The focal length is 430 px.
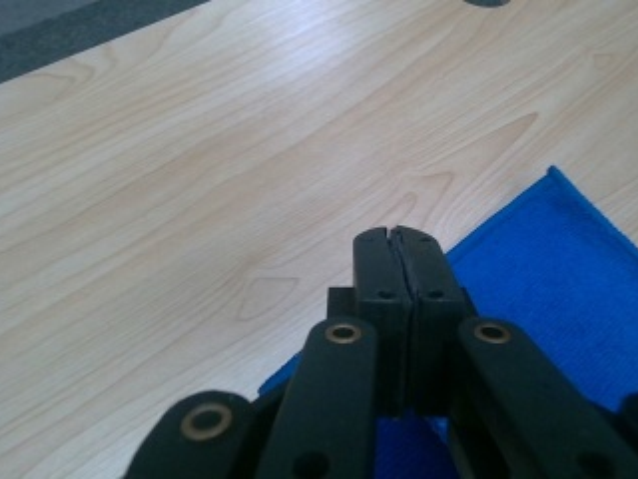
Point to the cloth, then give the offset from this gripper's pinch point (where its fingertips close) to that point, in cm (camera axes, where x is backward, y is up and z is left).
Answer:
[583, 290], offset (-8.1, -1.7, -10.5)

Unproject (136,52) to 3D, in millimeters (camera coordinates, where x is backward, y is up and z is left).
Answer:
(-256, 109, 106)

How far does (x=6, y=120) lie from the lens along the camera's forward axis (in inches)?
9.11

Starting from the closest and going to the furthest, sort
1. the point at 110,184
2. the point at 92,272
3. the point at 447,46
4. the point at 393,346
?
the point at 393,346 < the point at 92,272 < the point at 110,184 < the point at 447,46

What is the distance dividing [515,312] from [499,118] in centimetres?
11.6

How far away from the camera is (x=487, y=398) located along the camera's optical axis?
5.9 cm

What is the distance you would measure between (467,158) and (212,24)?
0.575 ft

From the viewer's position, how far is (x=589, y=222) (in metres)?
0.209

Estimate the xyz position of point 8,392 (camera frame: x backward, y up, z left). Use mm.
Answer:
(-173, -59, 119)

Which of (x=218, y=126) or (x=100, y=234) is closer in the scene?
(x=100, y=234)

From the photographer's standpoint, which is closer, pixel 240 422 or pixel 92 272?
pixel 240 422

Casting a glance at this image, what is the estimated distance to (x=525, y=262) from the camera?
19.9 centimetres

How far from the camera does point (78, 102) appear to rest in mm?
238

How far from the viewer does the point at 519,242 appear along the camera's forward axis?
0.203 metres

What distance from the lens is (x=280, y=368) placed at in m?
0.179

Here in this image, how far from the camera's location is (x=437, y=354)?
0.260 feet

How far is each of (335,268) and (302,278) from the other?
0.016 metres
